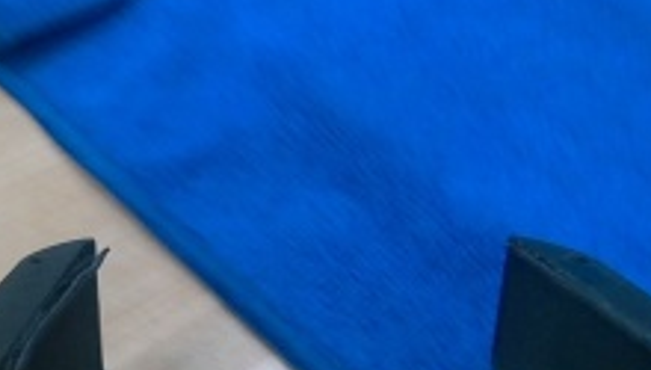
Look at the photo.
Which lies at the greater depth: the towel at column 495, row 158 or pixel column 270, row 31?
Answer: pixel column 270, row 31
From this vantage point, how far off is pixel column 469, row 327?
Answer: 12.3 centimeters
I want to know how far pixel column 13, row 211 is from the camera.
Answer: 13.4 centimeters
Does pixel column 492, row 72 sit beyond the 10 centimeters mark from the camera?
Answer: yes
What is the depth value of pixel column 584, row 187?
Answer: 14.1 centimeters
